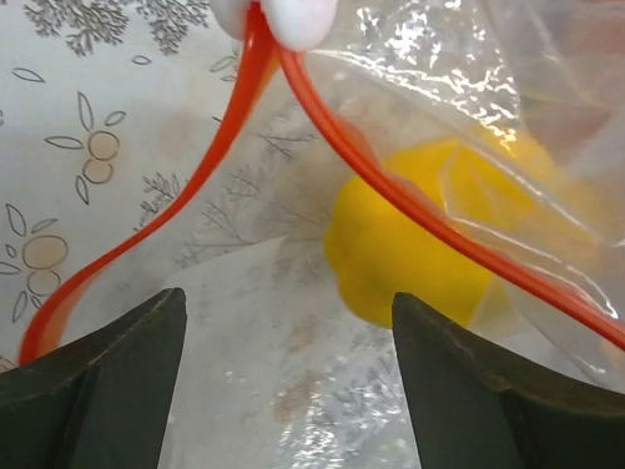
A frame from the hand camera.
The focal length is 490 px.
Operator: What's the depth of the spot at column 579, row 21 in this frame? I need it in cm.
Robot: 29.0 cm
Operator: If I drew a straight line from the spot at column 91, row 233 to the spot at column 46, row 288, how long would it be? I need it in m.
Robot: 0.022 m
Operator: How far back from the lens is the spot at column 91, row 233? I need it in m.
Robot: 0.152 m
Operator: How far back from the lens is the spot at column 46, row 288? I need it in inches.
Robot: 5.8 in
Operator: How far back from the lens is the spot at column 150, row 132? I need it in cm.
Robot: 15.6 cm
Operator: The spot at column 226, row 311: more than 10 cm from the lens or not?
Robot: Yes
